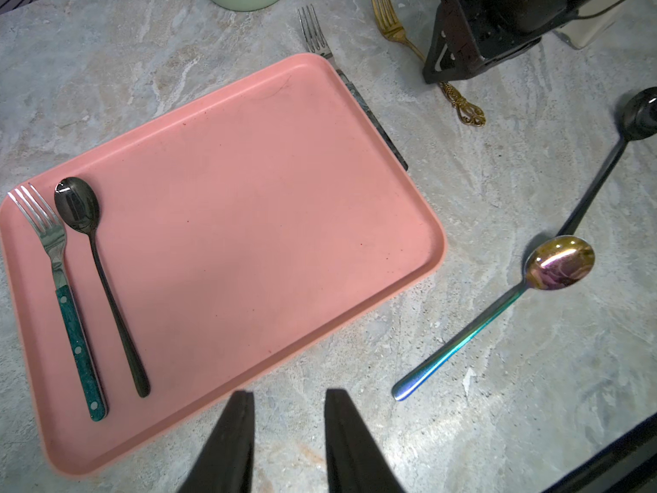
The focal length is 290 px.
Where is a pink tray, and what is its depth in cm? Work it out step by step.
Location: (269, 225)
Opposite edges: (23, 349), (380, 138)
Size in pixels = √((380 - 23)² + (349 - 138)²) = 415 px
Physical size ≈ 38.4 cm
Distance from the camera = focal length · physical size / size in pixels = 290 · 38.4 / 415 = 26.8 cm
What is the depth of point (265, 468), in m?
0.230
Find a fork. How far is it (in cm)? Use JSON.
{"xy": [46, 223], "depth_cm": 29.2}
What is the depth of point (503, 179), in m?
0.299
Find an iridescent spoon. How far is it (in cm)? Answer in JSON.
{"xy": [561, 261], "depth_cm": 25.2}
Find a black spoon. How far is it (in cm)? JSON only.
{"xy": [74, 198], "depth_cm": 28.2}
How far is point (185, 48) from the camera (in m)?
0.359
